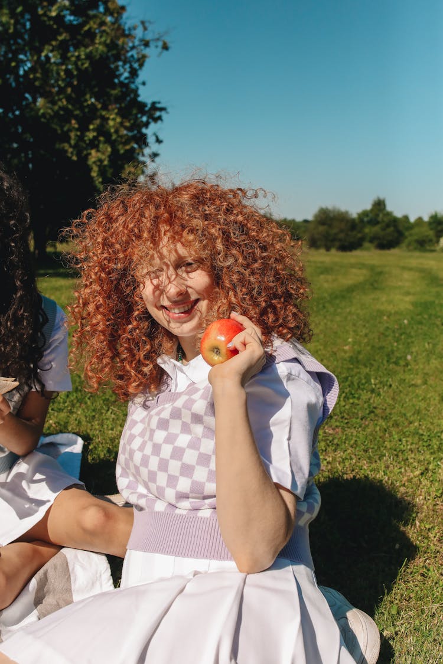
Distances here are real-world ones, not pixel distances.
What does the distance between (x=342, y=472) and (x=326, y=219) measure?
6067cm

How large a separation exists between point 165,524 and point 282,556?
1.30 ft

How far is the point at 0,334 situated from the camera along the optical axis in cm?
251

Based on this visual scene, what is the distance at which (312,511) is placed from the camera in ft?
6.38

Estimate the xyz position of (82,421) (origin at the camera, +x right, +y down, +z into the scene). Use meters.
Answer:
(-1.14, 0.73, 4.66)

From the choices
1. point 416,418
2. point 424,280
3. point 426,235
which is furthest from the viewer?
point 426,235

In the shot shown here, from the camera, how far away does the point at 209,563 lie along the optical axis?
1757mm

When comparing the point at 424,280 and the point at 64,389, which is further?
the point at 424,280

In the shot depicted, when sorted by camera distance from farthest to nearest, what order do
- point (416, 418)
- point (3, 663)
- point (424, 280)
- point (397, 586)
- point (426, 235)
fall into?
point (426, 235)
point (424, 280)
point (416, 418)
point (397, 586)
point (3, 663)

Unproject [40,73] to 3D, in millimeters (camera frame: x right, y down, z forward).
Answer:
(-5926, -8468, 18672)

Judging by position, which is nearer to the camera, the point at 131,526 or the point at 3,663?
the point at 3,663

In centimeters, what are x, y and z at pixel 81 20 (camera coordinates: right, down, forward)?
(-458, -1022, 1869)

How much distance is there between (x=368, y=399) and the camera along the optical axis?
5.46 metres

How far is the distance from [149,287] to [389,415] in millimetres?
3579

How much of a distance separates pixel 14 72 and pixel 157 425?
20.3 m

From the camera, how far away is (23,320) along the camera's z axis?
2527mm

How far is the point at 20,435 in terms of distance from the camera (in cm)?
248

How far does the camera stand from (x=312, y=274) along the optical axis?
20125 millimetres

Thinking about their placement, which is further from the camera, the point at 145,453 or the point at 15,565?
the point at 15,565

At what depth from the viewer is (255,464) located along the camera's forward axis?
1531 mm

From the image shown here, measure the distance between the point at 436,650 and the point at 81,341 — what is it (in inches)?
74.1

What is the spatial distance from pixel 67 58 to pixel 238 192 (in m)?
19.2

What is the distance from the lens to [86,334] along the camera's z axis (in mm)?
2342
